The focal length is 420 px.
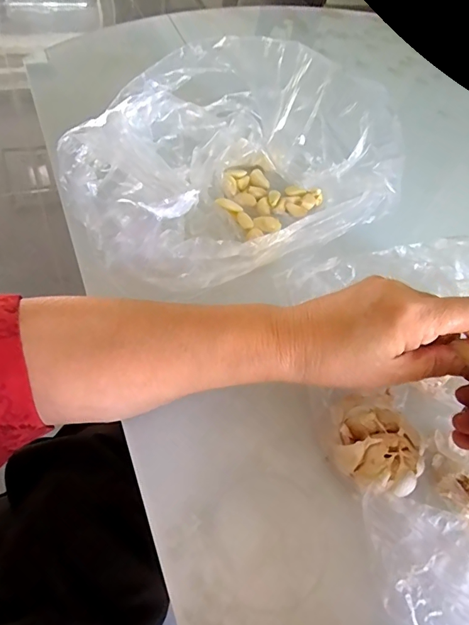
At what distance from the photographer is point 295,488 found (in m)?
0.26

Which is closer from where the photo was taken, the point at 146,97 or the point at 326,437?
the point at 326,437

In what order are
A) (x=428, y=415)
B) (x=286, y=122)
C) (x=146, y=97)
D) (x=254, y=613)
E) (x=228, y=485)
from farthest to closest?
(x=146, y=97) → (x=286, y=122) → (x=428, y=415) → (x=228, y=485) → (x=254, y=613)

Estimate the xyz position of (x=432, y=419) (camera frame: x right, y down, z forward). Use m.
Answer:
(0.136, 0.074, 0.287)

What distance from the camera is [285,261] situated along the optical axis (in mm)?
332

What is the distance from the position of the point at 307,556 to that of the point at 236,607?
47 mm

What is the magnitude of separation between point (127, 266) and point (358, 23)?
667mm

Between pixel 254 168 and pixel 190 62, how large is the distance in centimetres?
11.2

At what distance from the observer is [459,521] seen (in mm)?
247

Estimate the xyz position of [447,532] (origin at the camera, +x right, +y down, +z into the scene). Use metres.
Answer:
(0.126, 0.130, 0.247)

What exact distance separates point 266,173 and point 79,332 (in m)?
0.27

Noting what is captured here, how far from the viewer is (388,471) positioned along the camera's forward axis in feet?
0.80

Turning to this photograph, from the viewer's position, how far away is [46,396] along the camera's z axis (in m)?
0.24

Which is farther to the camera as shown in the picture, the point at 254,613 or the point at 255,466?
the point at 255,466

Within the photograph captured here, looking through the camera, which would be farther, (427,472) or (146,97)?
(146,97)

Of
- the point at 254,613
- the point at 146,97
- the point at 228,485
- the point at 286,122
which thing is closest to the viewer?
the point at 254,613

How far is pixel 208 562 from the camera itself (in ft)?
0.77

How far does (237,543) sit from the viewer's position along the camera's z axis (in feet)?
0.80

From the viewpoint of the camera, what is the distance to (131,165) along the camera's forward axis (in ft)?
0.95

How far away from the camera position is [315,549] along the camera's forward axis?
243 millimetres

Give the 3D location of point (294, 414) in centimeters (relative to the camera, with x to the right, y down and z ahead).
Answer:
(4.1, 7.1, 28.9)

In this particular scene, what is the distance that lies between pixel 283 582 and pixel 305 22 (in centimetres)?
75.8

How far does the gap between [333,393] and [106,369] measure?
155 millimetres
